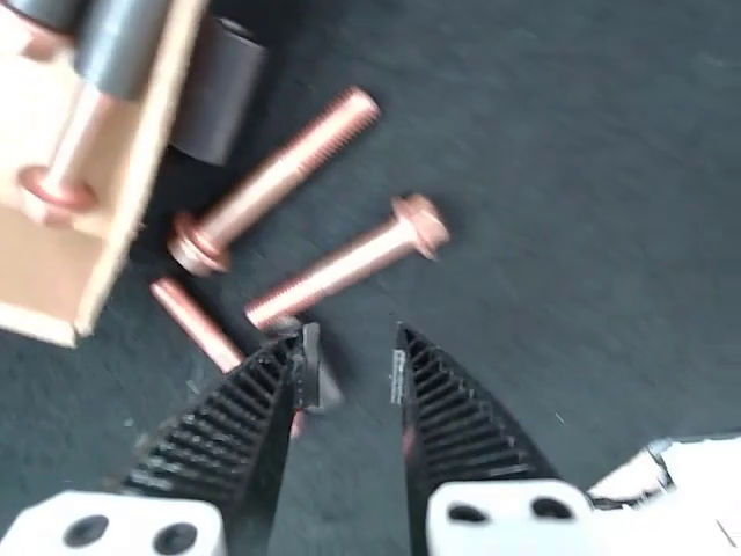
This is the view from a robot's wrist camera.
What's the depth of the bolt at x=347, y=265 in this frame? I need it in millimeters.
Roughly 169 millimeters from the viewpoint.
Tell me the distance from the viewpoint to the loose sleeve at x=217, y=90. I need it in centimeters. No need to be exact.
Close to 14 centimeters.
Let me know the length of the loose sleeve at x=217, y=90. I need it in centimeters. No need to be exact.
4 centimeters end to end.
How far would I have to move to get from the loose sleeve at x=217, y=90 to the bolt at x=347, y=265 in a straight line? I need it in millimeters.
I get 64 millimeters.
